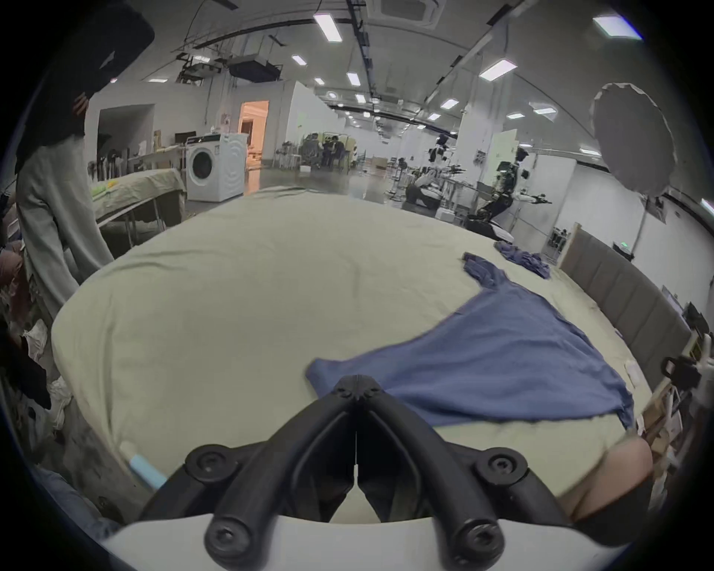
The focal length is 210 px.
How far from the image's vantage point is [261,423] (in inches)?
6.03

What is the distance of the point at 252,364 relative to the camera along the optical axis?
0.661ft

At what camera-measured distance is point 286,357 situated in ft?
0.728

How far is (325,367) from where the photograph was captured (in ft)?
0.727

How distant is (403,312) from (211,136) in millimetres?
2701

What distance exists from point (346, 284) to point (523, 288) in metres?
0.559

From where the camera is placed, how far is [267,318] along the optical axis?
264mm

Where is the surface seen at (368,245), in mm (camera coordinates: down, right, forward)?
(-106, 30, 537)

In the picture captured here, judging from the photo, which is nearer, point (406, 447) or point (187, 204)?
point (406, 447)

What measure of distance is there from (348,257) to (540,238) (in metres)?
3.327

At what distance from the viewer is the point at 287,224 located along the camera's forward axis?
1.841 feet

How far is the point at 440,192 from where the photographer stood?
4096 mm

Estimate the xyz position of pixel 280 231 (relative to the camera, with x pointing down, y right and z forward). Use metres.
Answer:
(-0.140, -0.196, 0.508)

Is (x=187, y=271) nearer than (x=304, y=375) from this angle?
No

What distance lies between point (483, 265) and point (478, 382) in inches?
17.14

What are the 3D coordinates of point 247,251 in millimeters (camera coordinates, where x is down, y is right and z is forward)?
(-72, -227, 396)

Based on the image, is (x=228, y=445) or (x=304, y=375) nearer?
(x=228, y=445)

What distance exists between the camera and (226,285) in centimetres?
29.7

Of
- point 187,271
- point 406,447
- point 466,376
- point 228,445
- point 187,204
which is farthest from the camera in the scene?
point 187,204

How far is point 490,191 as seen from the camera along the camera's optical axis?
311.4cm

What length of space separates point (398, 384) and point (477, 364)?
134 millimetres

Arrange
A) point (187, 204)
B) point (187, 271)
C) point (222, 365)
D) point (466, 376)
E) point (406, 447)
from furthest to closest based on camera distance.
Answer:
point (187, 204), point (187, 271), point (466, 376), point (222, 365), point (406, 447)

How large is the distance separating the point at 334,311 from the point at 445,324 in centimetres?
18.1
